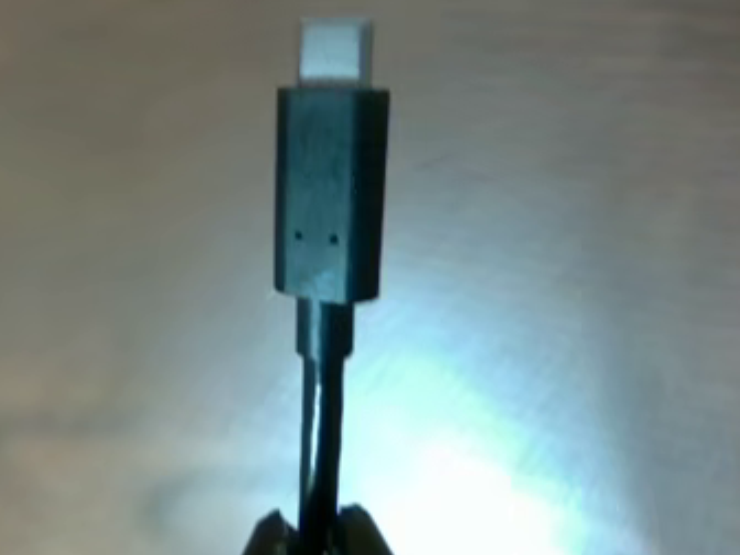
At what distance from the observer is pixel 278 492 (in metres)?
0.266

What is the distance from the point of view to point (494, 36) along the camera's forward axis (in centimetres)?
20.9

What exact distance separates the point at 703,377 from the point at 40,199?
0.241 metres

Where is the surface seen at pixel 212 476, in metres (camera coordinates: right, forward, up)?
(-0.062, 0.275, -0.079)

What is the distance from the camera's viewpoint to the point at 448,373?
234mm

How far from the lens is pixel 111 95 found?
0.834 ft

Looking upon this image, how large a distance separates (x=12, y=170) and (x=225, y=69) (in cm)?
10.8

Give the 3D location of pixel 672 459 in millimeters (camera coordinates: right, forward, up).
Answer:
(88, 216, -53)

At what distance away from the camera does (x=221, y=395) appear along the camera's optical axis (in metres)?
0.265

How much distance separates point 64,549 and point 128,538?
41 mm

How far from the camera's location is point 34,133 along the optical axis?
269 millimetres

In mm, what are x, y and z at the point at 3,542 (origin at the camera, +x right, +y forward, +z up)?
(-179, 327, -130)

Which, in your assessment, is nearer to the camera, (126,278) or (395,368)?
(395,368)

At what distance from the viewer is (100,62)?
25.3 centimetres

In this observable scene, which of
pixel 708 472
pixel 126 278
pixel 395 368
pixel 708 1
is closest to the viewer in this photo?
pixel 708 1

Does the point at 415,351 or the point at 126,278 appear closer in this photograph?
the point at 415,351

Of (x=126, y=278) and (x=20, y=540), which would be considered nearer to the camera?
(x=126, y=278)

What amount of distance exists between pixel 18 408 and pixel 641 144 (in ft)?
0.884

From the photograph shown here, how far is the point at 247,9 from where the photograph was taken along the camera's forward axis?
231mm

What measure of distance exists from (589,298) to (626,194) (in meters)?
0.031

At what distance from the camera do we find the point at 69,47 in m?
0.256

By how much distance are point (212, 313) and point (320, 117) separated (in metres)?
0.184

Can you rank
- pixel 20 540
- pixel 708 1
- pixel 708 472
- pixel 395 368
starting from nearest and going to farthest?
pixel 708 1
pixel 708 472
pixel 395 368
pixel 20 540
